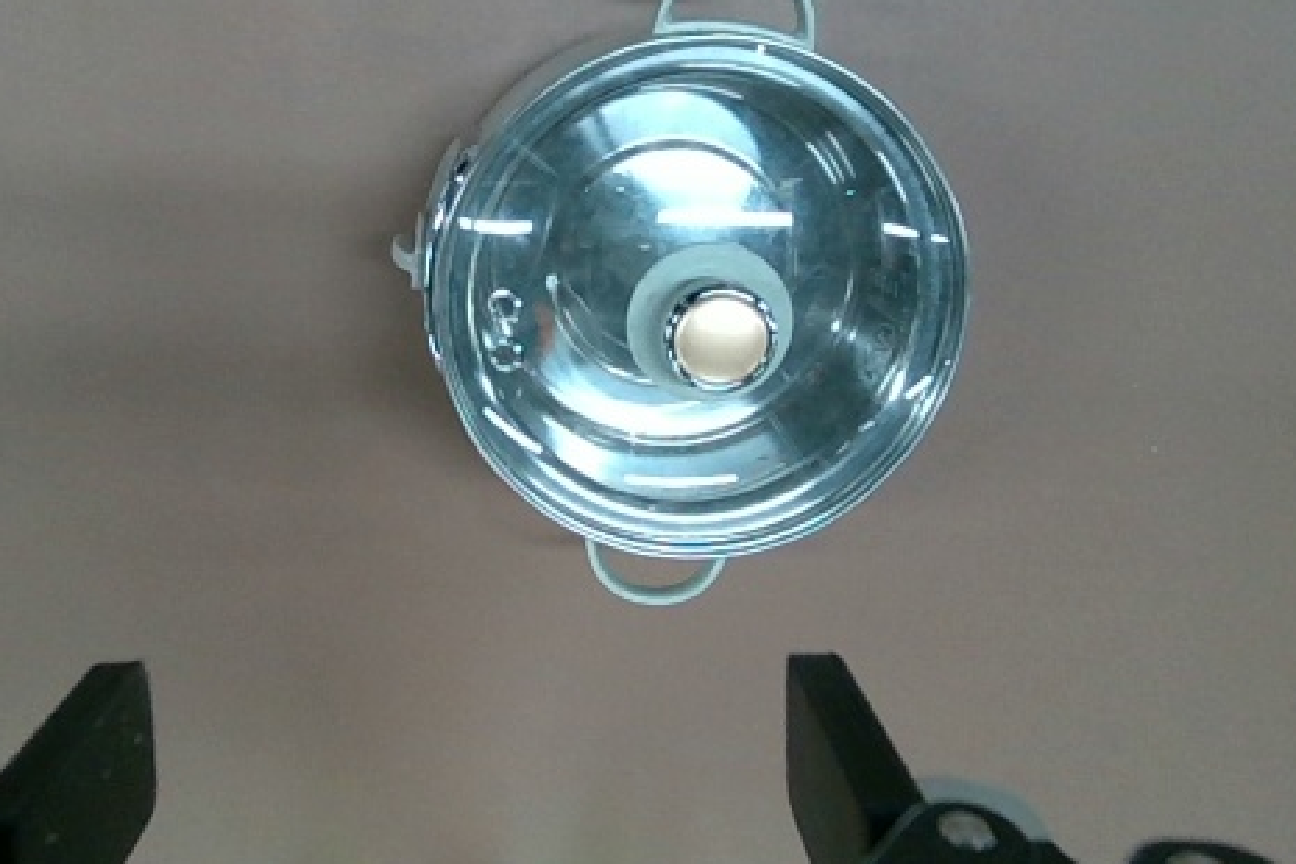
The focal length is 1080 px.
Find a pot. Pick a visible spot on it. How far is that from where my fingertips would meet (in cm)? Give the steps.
Where the fingertips would meet: pixel (471, 676), depth: about 16.4 cm
Pot: pixel (687, 263), depth: about 44.7 cm
Ahead = object depth - fingertip depth = 44.7 - 16.4 = 28.3 cm
Right of the fingertips: about 7.1 cm
Down from the fingertips: about -6.8 cm
Distance = sqrt(ahead^2 + right^2 + down^2) = sqrt(28.3^2 + 7.1^2 + (-6.8)^2) = 30.0 cm
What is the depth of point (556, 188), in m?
0.562
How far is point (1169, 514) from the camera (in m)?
0.641
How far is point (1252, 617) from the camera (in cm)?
65.5
